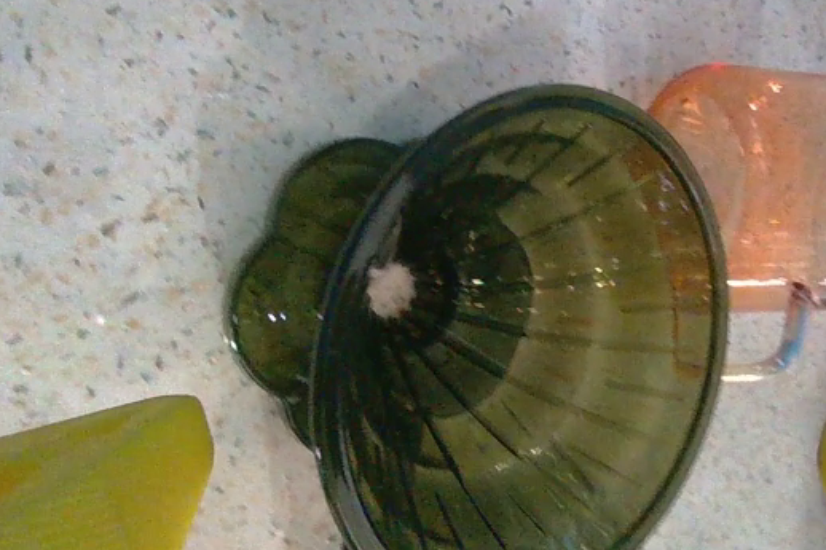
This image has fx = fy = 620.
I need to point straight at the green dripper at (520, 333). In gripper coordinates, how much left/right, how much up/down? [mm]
2 millimeters to the right, 42 millimeters down.

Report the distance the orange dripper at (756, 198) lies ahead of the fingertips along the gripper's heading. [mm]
120 millimeters.

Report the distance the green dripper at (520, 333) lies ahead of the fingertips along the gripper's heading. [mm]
76 millimeters.

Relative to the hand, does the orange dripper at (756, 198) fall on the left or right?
Right.

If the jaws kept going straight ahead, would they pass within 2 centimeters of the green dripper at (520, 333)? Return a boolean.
False

